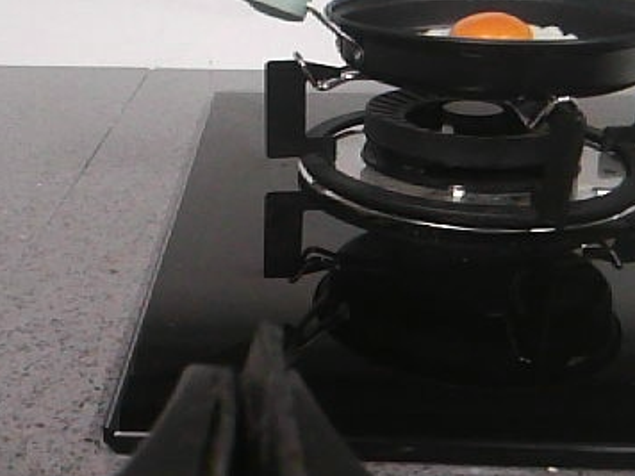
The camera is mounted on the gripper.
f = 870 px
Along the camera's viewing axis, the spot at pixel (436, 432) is 26.1 cm out.
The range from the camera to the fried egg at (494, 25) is 43.6 cm.
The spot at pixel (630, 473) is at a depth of 25.3 cm.
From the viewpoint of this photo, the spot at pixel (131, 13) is 69.5 cm away.
